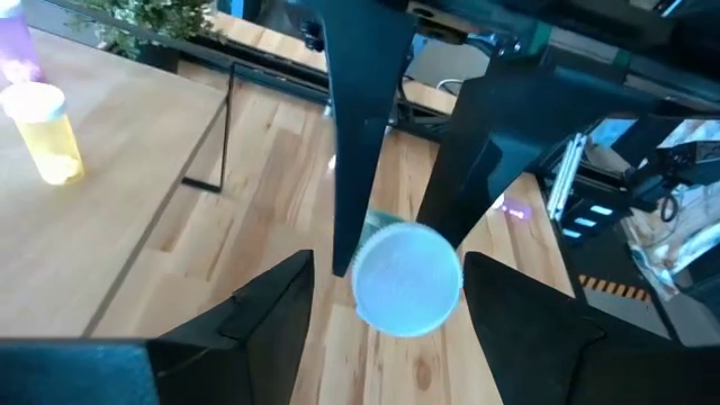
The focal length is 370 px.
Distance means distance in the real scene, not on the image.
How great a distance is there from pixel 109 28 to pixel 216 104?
0.626 ft

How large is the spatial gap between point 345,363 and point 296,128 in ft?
1.14

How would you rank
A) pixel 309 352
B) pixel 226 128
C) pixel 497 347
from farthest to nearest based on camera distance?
pixel 226 128, pixel 309 352, pixel 497 347

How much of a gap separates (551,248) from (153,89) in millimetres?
578

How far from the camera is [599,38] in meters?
0.09

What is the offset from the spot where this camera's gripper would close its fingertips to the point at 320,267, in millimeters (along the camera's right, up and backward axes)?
(-59, -53, -316)

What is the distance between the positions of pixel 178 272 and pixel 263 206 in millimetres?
126

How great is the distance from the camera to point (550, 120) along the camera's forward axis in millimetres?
105

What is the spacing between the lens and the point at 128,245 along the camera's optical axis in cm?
22.3

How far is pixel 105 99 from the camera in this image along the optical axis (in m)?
0.29

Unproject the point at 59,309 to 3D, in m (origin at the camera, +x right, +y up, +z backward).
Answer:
(-0.160, -0.055, -0.190)

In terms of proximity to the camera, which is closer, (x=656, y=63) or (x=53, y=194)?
(x=656, y=63)

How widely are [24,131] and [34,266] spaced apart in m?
0.07

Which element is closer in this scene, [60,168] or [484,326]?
[484,326]

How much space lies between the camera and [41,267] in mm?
200

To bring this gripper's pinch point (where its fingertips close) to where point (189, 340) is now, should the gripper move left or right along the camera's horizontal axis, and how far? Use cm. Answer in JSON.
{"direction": "left", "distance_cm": 3.7}

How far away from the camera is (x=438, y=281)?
93 millimetres

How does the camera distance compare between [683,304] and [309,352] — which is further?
[683,304]

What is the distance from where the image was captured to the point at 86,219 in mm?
224

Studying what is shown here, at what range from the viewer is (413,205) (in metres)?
0.54

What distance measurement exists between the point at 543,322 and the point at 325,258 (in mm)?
377

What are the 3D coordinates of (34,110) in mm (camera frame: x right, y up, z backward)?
(-174, 50, -191)

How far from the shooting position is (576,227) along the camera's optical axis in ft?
2.56

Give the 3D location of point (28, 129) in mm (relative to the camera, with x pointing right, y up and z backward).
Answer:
(-182, 41, -197)

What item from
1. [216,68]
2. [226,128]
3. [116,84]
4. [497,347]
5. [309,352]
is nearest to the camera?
[497,347]

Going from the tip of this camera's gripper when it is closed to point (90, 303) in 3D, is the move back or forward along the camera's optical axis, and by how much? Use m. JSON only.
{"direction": "forward", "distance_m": 0.087}

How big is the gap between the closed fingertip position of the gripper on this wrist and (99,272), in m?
0.19
